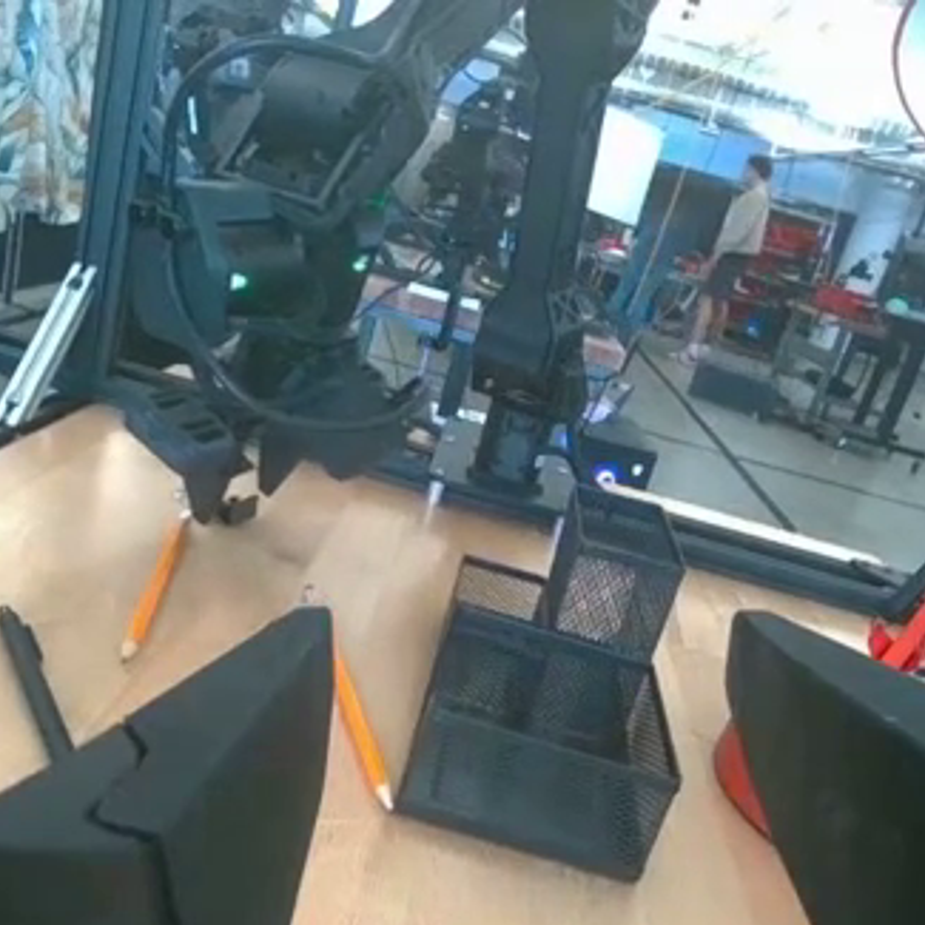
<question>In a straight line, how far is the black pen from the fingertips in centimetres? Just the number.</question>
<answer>37.3</answer>
